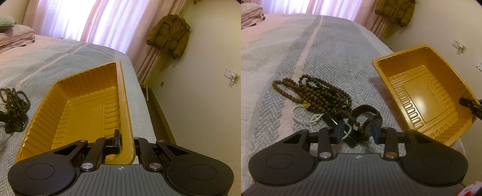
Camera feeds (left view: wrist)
Between the gold plastic tray at (84, 115) and point (107, 10), the greater distance from the camera belongs to point (107, 10).
Seen from the camera, the brown jacket at (170, 37) lies at a depth of 1414 millimeters.
Looking at point (201, 70) and point (66, 24), what sits nearer the lens is point (201, 70).
Checking point (71, 130) against point (85, 100), the farther from the camera turns out to be point (85, 100).
Point (127, 29) and the gold plastic tray at (84, 115) are 1736 millimeters apart.
Point (66, 24) and the brown jacket at (170, 37) are 1628 millimeters apart.
The distance between the lens and point (127, 29) is 1560 millimeters.
The scene depth at point (198, 114) is 986 millimeters.
